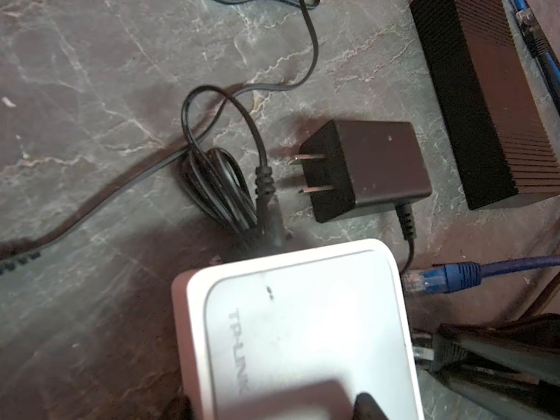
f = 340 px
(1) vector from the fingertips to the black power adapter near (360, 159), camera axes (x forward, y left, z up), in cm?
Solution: [4.0, -3.6, 7.4]
